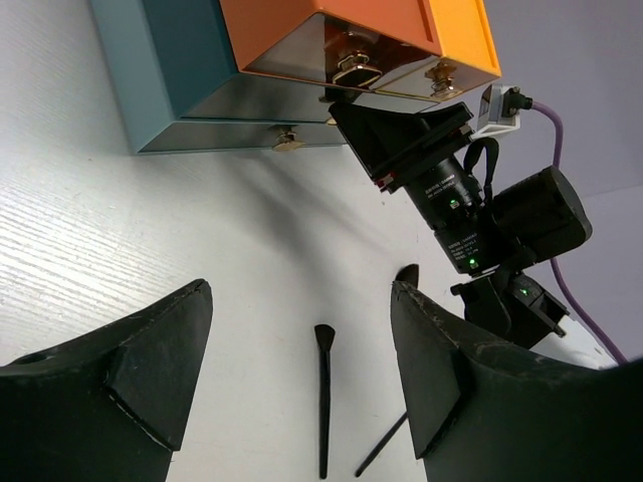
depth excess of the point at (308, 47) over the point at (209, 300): 92 mm
